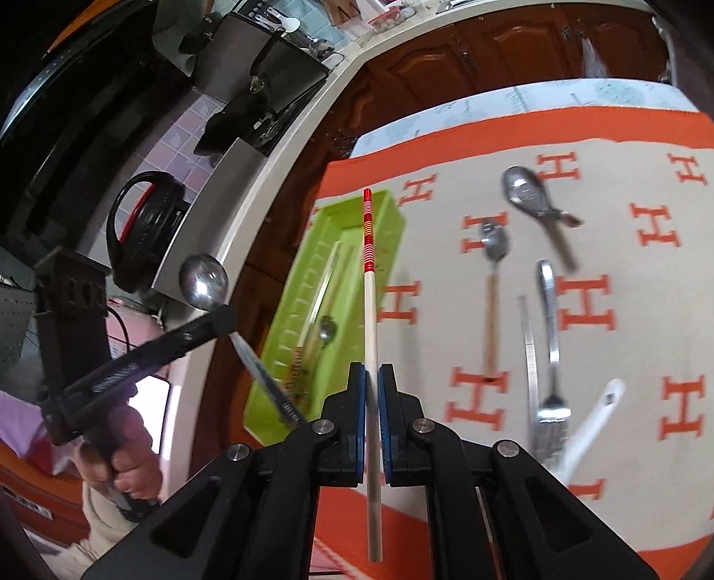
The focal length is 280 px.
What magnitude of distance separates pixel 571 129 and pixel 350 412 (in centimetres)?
36.1

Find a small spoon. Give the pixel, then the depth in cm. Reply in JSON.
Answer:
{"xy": [327, 333], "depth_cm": 29.9}

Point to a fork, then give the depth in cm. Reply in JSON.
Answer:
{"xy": [551, 357], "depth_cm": 16.4}

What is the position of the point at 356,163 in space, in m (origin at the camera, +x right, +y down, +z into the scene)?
(-0.023, -0.244, 0.424)

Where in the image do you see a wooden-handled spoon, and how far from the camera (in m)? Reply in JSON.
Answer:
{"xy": [493, 286], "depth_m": 0.213}

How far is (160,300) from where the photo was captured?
0.58 meters

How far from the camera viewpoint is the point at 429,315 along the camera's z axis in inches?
9.55

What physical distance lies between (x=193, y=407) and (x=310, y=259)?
303mm

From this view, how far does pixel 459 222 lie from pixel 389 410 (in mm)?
225

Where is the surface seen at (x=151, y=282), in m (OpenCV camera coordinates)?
(-0.502, -0.056, 0.483)

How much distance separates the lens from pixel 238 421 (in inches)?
16.86

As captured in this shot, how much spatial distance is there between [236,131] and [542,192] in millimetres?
792

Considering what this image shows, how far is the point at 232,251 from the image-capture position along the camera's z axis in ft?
1.34

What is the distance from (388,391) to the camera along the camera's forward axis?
97 mm

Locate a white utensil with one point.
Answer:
(594, 420)

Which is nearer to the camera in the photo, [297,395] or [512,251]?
[512,251]

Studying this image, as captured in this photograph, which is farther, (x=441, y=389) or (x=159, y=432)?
(x=159, y=432)

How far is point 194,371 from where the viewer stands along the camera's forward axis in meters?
0.36

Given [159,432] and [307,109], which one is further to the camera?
[307,109]

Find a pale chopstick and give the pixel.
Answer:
(369, 321)

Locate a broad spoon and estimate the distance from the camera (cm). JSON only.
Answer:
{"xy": [527, 192], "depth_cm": 21.4}

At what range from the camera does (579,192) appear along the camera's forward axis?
18.4 centimetres

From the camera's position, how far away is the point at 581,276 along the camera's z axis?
167 mm
